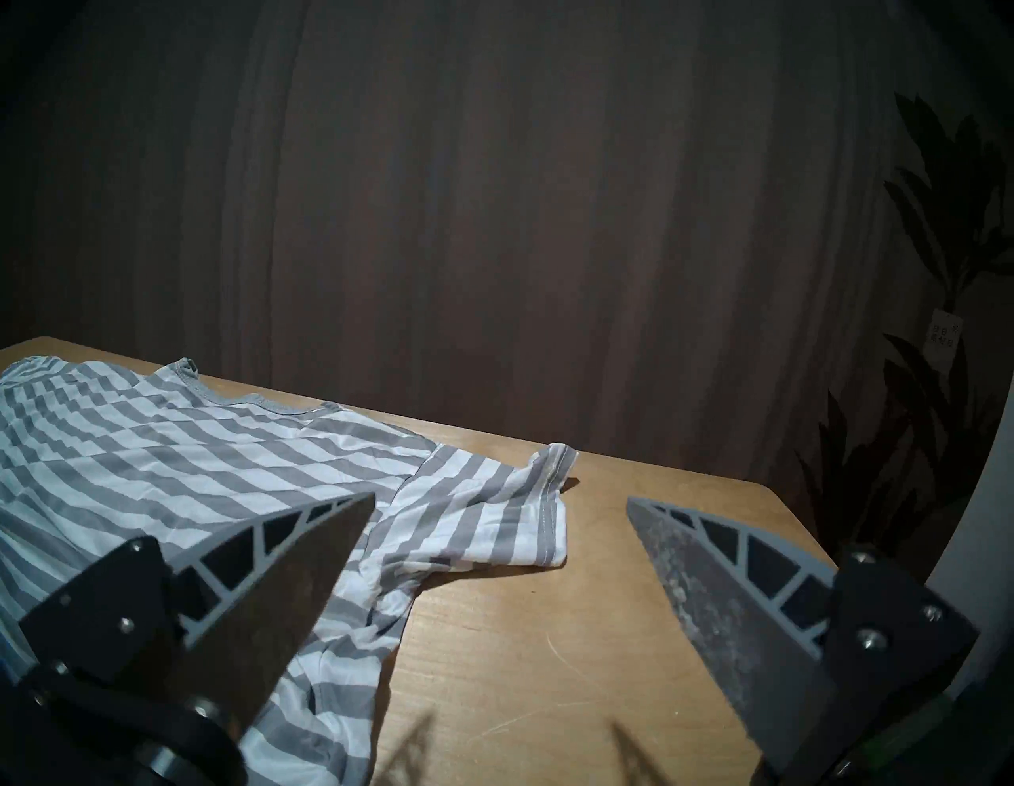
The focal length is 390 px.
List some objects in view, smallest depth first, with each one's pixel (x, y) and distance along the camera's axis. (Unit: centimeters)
1. gray white striped shirt: [391, 570], 21.7 cm
2. dark green plant: [847, 507], 77.3 cm
3. dark curtain: [660, 232], 87.7 cm

